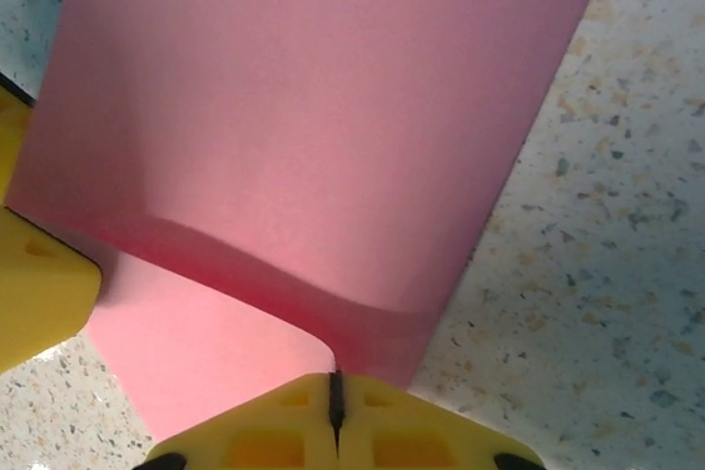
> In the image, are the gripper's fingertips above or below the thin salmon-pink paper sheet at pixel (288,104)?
below
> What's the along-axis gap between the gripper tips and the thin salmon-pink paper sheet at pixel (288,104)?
3.5 cm
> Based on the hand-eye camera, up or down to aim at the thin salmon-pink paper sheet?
up
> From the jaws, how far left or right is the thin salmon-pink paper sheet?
left by 1.0 cm
